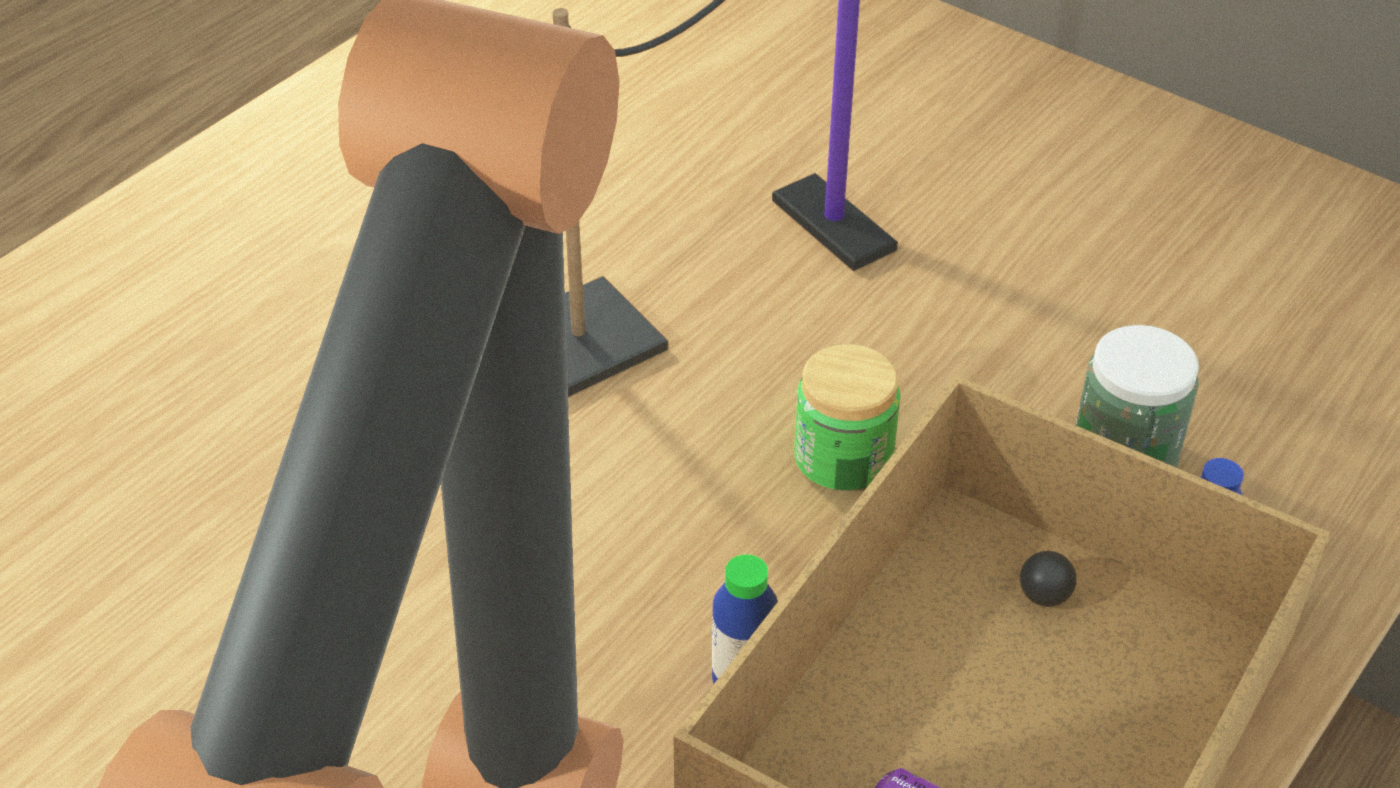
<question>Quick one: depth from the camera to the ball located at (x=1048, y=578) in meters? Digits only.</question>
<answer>1.41</answer>
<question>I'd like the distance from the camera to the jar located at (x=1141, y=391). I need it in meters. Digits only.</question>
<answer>1.45</answer>
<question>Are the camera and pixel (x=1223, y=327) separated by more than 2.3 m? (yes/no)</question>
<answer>no</answer>
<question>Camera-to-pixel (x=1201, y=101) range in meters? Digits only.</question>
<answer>1.91</answer>
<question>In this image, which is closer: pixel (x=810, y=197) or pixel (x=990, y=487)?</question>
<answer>pixel (x=990, y=487)</answer>
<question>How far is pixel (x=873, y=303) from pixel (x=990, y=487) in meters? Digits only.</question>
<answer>0.26</answer>
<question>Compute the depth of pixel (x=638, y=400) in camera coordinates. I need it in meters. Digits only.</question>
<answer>1.60</answer>
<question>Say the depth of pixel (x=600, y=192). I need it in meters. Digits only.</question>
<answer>1.80</answer>
